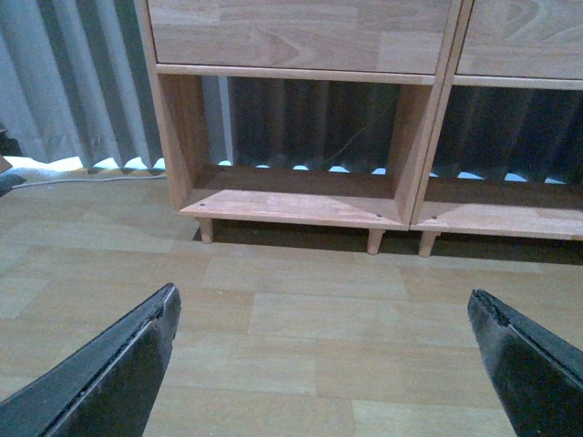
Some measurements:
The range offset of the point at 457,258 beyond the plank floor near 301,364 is 0.283 m.
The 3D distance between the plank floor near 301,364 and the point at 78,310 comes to 0.510 m.
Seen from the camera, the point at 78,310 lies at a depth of 0.807 m.
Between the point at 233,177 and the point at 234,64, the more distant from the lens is the point at 233,177.
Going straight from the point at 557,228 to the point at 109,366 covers 1.103 m.
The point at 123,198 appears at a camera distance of 1.214 m.
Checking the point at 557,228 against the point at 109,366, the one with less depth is the point at 109,366.
